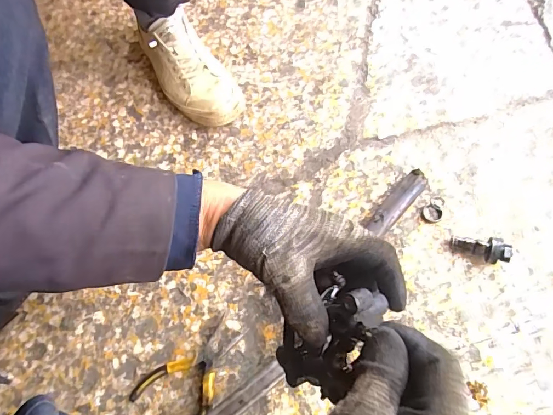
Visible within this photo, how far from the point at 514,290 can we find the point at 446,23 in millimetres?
466

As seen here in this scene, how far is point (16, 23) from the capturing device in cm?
29.2

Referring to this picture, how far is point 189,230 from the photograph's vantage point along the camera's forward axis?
0.277m

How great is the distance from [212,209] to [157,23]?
17.14 inches

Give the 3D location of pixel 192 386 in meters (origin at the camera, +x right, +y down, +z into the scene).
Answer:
(-0.104, 0.221, 0.502)

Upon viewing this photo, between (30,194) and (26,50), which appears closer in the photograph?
(30,194)

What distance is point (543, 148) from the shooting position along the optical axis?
593 millimetres

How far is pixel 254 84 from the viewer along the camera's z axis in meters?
0.667

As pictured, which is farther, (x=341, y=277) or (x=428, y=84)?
(x=428, y=84)

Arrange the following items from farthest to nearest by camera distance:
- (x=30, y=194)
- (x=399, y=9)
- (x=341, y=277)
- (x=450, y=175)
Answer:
(x=399, y=9)
(x=450, y=175)
(x=341, y=277)
(x=30, y=194)

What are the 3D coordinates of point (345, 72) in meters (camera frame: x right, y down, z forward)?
(0.114, -0.225, 0.665)

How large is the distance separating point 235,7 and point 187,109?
0.248 meters

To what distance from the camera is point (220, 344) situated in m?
0.518

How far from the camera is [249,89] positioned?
663mm

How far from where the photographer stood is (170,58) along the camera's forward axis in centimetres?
61.0

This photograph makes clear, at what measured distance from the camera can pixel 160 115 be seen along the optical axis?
64.7 centimetres

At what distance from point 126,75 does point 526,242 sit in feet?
2.194

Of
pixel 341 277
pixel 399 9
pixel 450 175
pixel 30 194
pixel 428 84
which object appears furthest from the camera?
pixel 399 9

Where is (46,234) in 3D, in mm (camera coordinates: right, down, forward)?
(-143, 17, 251)

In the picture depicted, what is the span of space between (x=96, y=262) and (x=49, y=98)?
19.4 centimetres

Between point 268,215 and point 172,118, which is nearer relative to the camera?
point 268,215

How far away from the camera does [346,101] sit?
25.45 inches

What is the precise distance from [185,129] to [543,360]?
58.4 cm
